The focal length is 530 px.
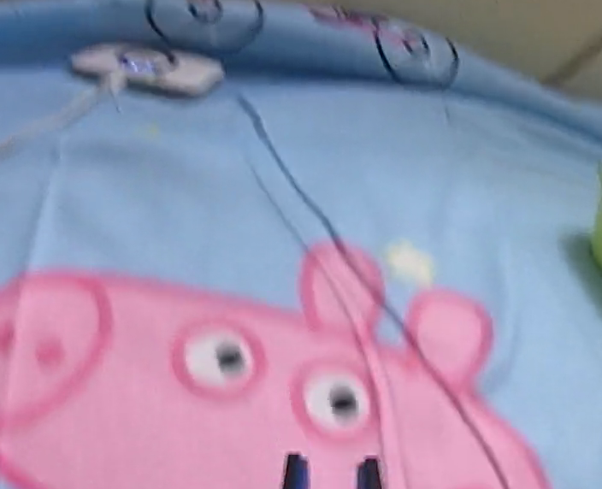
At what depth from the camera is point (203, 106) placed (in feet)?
1.031

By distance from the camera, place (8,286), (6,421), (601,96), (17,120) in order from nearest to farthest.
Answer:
(6,421) → (8,286) → (17,120) → (601,96)

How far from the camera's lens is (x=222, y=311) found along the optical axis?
20.2cm

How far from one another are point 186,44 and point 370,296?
233 millimetres

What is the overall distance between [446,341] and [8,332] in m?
0.176

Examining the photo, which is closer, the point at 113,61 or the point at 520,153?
the point at 113,61

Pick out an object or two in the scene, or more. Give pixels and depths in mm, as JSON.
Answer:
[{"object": "blue cartoon blanket", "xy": [168, 213], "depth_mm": 237}, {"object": "white charger", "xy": [143, 67], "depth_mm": 323}]

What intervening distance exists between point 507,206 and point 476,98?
4.90 inches

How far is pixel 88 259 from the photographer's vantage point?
0.206 meters

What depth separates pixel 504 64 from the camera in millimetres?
430

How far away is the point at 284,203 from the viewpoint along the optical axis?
25.9 centimetres

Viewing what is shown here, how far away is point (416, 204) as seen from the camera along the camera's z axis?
0.940 ft

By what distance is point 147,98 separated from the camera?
309mm

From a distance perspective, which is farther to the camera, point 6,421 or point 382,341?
point 382,341

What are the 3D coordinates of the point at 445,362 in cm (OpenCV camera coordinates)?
(6.0, 4.7, 20.7)

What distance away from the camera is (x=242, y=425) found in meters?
0.167

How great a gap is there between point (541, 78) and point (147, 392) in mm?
441

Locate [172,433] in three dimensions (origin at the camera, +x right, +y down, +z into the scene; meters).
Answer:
(-0.042, 0.059, 0.159)
